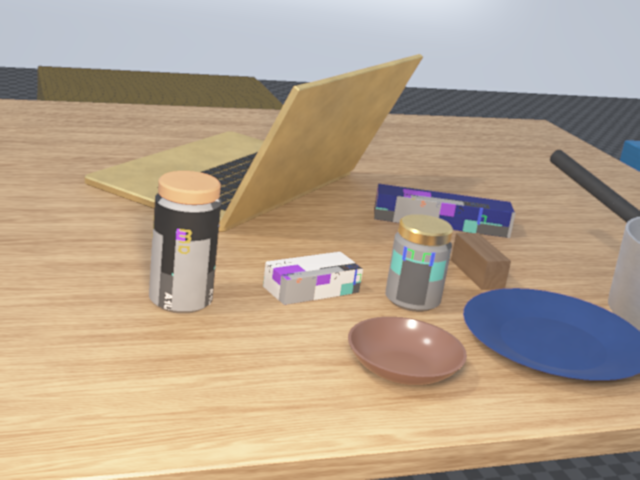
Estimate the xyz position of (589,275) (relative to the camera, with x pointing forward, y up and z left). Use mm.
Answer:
(1168, -45, -342)

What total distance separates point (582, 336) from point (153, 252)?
0.47 m

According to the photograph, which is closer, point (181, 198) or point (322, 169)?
point (181, 198)

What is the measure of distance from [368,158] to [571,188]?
13.16 inches

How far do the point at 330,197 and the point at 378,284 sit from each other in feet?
0.92

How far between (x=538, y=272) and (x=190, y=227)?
0.48 m

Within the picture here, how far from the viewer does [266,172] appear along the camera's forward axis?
1125 millimetres

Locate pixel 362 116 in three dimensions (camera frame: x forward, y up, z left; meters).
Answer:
(1.275, 0.171, -0.059)

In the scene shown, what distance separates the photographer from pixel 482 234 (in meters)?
1.25

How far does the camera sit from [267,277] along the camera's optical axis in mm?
1007

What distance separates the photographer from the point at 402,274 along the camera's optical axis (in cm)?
99.3

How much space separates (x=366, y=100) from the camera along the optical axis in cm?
124.2

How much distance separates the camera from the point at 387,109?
134.6cm

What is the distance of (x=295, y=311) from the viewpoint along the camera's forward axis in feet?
3.19

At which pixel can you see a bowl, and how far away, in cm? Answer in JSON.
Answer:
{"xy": [406, 350], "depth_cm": 91.7}

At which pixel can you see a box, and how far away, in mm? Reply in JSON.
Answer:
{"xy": [446, 208], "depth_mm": 1243}

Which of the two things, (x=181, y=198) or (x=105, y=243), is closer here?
(x=181, y=198)

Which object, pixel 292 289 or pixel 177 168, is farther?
pixel 177 168

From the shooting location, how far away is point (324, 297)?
100.9cm
